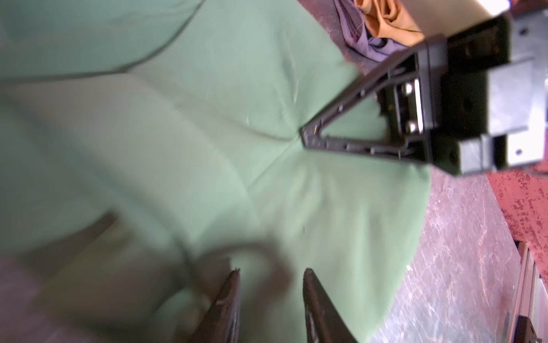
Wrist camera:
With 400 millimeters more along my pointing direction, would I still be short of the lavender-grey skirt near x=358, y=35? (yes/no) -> No
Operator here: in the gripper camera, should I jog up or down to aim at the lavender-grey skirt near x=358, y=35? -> Up
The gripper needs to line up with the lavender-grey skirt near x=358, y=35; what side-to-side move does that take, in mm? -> Right: 106 millimeters
